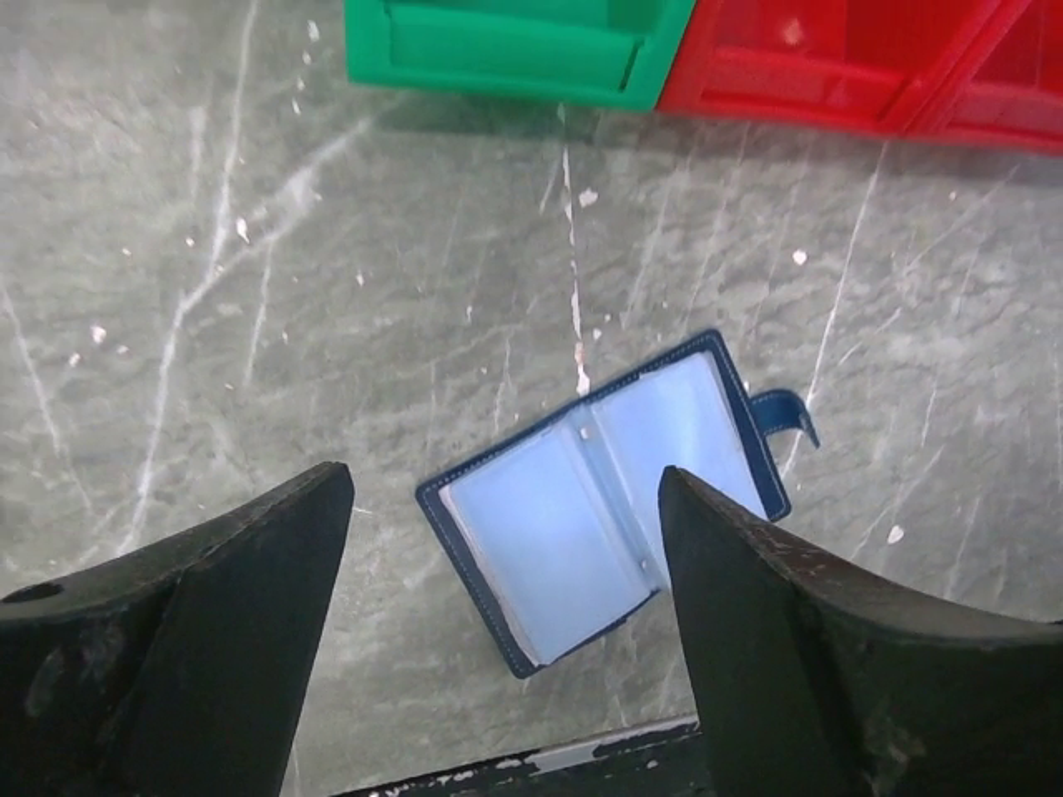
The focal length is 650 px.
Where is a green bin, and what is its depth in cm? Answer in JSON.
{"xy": [562, 50], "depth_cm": 23.6}
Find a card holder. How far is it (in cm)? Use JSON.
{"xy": [543, 522], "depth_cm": 28.9}
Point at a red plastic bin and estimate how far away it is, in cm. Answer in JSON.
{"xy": [754, 62], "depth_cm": 25.0}
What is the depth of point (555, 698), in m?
0.309
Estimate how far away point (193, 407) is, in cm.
25.8
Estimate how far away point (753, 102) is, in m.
0.266
